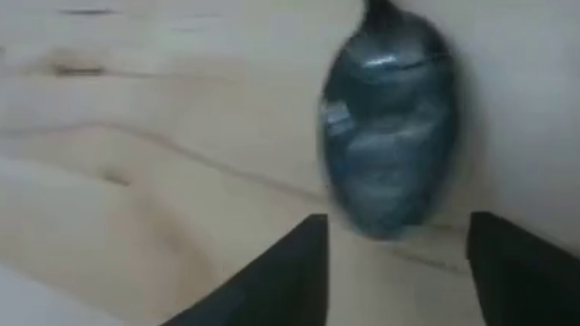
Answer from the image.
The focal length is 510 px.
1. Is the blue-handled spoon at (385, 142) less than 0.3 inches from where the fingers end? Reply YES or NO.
NO
